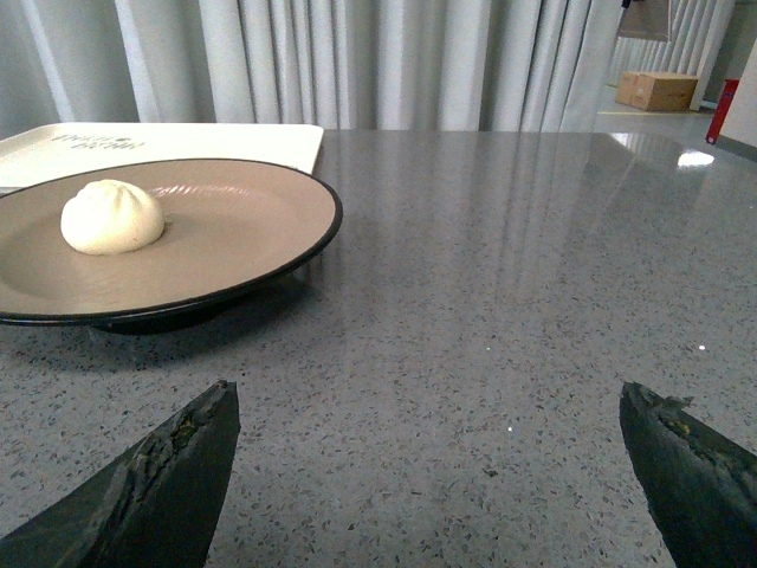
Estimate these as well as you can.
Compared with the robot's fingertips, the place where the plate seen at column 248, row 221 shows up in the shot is higher.
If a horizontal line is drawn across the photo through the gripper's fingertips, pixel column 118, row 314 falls above it.
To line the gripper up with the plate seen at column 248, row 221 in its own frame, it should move 10.0cm left and 5.4cm down.
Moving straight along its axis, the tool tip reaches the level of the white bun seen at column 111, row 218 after 18.4cm.
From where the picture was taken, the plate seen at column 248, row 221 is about 32.8cm away.
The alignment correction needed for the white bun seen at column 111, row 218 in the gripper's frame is 16.7cm left and 3.2cm down.
